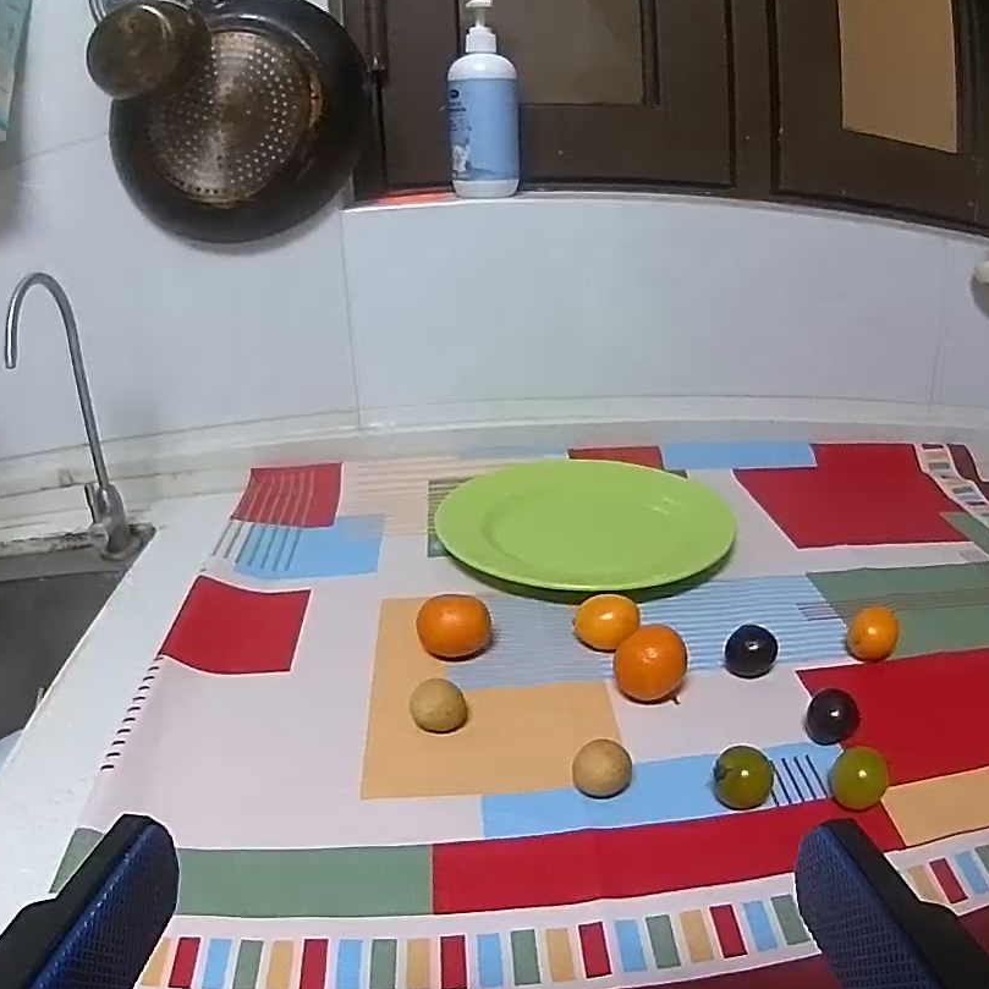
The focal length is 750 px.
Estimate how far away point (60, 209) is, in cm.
53.3
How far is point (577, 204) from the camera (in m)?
0.57
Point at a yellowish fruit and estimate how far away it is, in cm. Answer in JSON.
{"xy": [437, 708], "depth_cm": 36.7}
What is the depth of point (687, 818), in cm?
31.7
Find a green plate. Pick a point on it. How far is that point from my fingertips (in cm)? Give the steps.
Where the fingertips would meet: at (485, 804), depth: about 13.1 cm
Green plate: at (559, 521), depth: about 57.0 cm
Forward = object depth - fingertip depth = 57.0 - 13.1 = 43.9 cm
Right of the fingertips: about 5.6 cm
Down from the fingertips: about -10.1 cm
Total distance = sqrt(forward^2 + right^2 + down^2) = sqrt(43.9^2 + 5.6^2 + (-10.1)^2) = 45.4 cm
